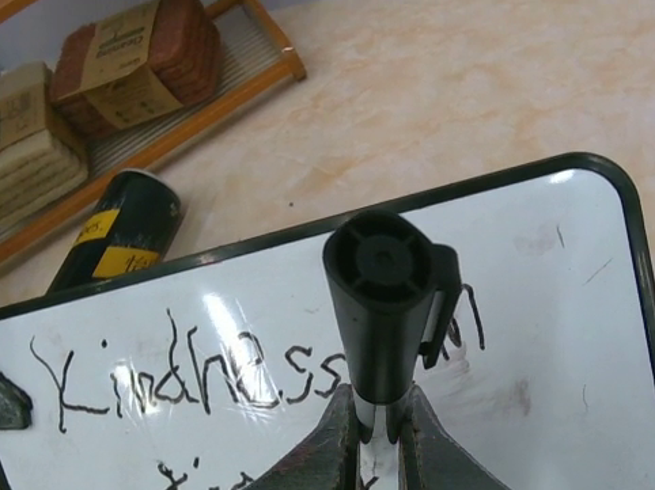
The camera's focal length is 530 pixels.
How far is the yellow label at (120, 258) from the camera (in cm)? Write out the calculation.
True size ≈ 4.1 cm
Edge pixels: (97, 265), (151, 251)
Apparent size = √((151 - 97)² + (265 - 251)²) = 56 px
Distance = focal length × true size / apparent size = 530 × 4.1 / 56 = 38.8 cm
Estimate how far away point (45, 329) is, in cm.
23.0
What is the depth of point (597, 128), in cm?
37.0
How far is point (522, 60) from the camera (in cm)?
42.4
